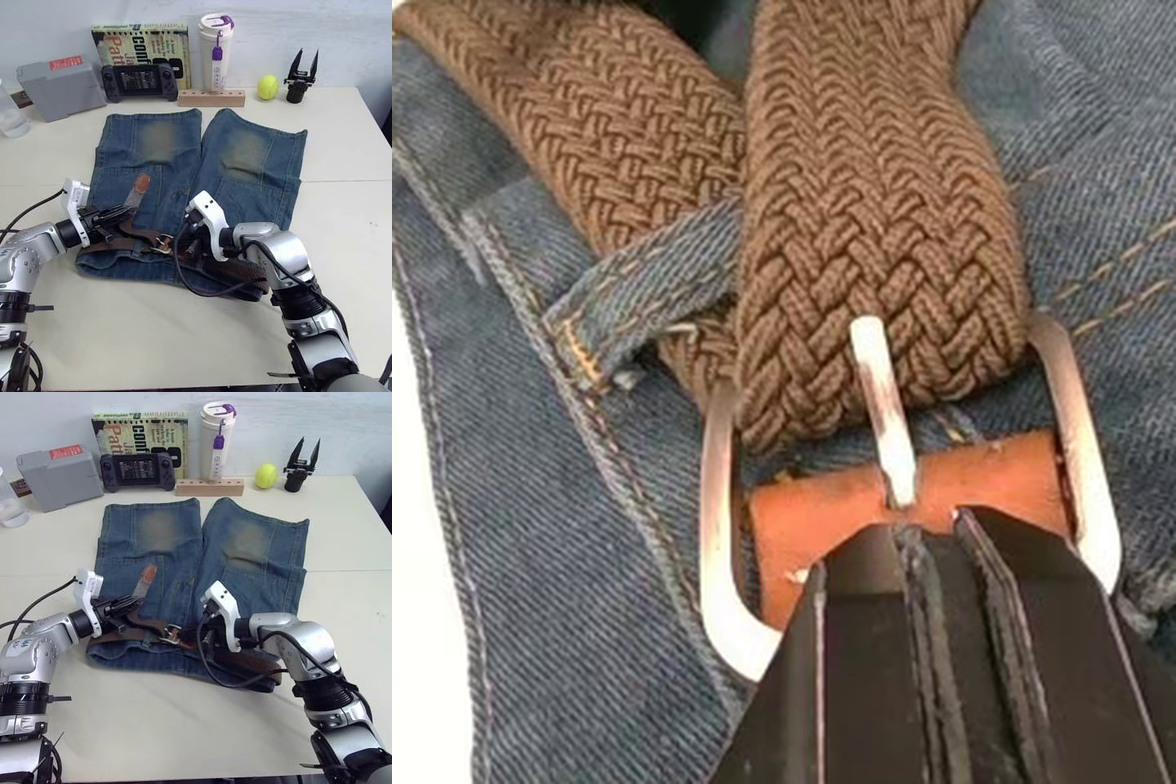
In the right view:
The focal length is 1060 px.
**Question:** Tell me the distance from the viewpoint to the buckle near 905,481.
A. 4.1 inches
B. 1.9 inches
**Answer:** A

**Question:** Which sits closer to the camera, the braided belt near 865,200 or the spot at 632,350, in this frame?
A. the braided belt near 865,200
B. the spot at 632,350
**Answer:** A

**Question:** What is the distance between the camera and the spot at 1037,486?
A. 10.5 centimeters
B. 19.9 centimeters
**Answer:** A

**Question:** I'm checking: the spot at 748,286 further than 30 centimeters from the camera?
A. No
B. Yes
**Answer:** A

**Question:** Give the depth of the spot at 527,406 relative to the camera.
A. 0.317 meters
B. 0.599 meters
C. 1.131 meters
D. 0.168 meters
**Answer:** D

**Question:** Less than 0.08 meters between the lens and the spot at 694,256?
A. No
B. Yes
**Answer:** A

